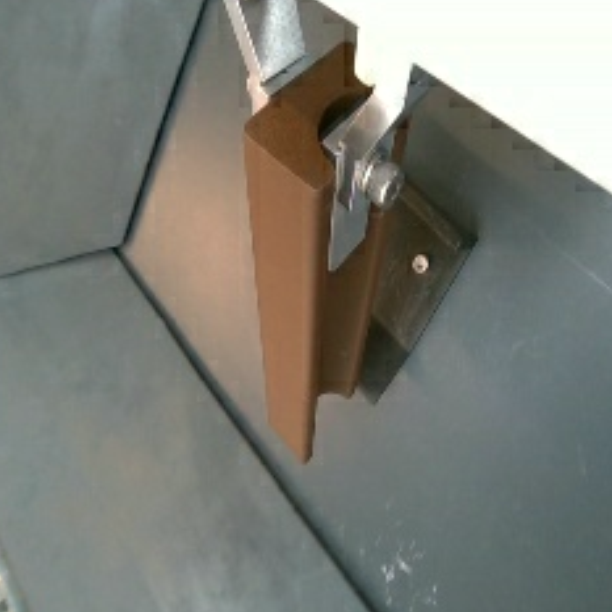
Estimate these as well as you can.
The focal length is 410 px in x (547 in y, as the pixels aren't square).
Prompt: Kindly provide the distance between the surface at (466, 513) and the surface at (434, 130). Answer in a sentence.
Response: It comes to 8.2 inches.

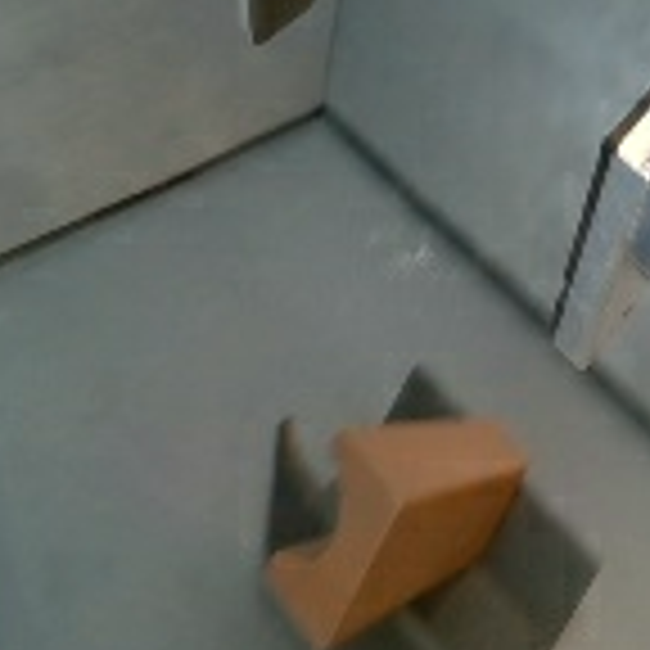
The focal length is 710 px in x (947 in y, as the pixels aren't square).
Prompt: Kindly provide the distance between the surface at (575, 458) and the surface at (29, 205). Answer in a sentence.
Response: It comes to 13.5 inches.

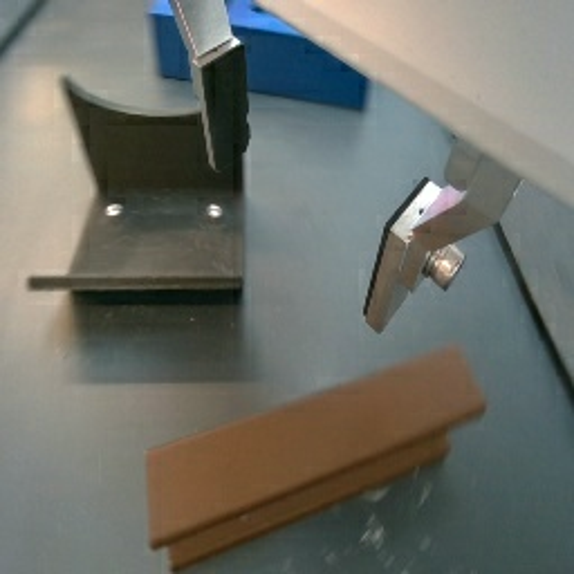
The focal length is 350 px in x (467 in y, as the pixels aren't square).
Prompt: Kindly provide the distance between the surface at (348, 510) and the surface at (32, 391). Answer in a sentence.
Response: It comes to 7.3 inches.

